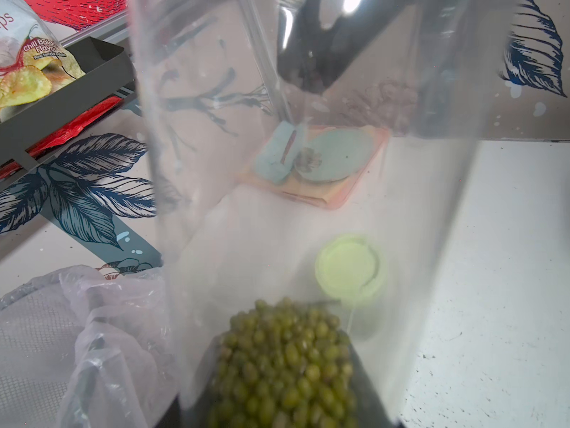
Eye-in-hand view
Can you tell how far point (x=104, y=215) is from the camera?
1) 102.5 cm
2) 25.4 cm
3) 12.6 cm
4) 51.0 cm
4
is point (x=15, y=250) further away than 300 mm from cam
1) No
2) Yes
2
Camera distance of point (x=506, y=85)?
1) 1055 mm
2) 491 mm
2
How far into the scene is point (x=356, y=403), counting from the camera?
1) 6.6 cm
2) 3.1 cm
1
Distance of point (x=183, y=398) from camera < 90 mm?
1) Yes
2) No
1
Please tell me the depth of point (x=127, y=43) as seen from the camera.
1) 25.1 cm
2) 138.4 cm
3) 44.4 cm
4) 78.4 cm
3
